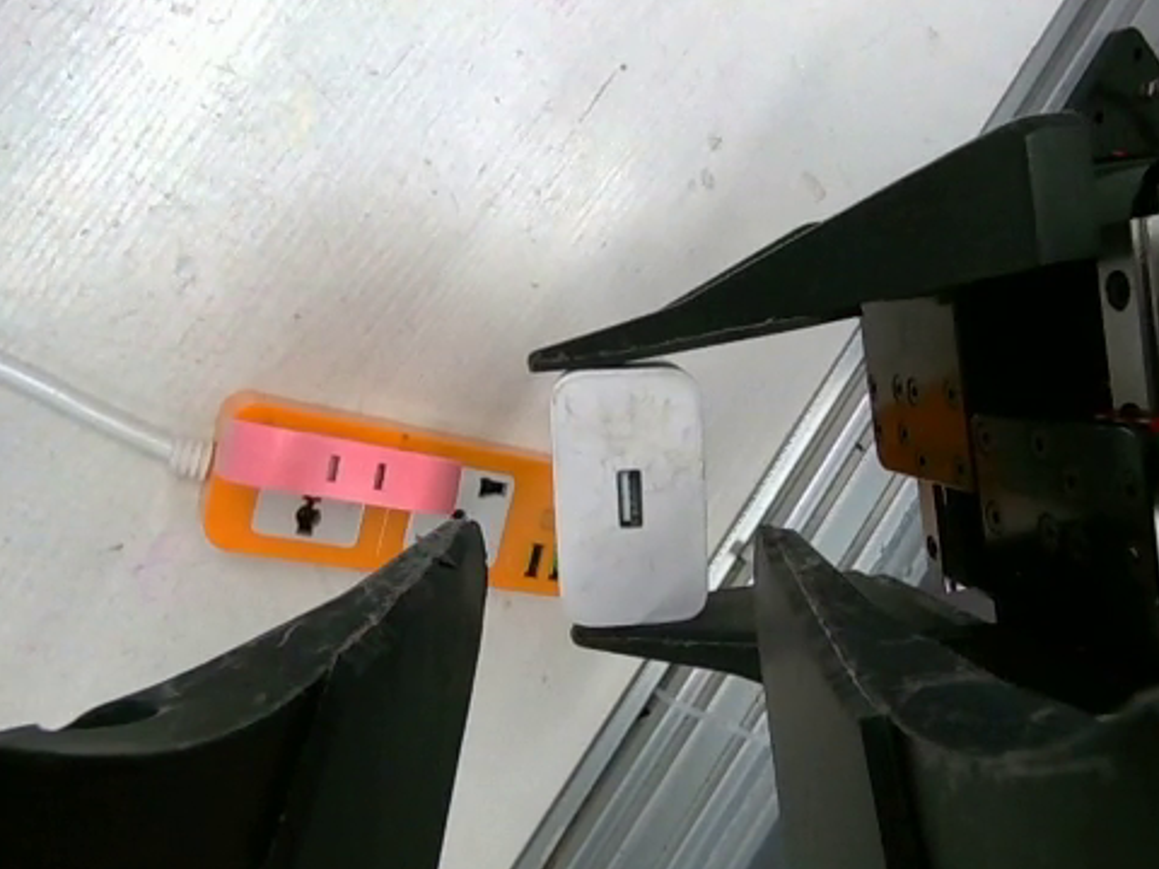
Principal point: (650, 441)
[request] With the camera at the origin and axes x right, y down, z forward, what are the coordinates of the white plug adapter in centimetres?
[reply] (-0.5, 0.4, 19.8)
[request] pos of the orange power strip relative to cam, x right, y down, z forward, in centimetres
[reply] (-5.2, 1.4, 33.9)
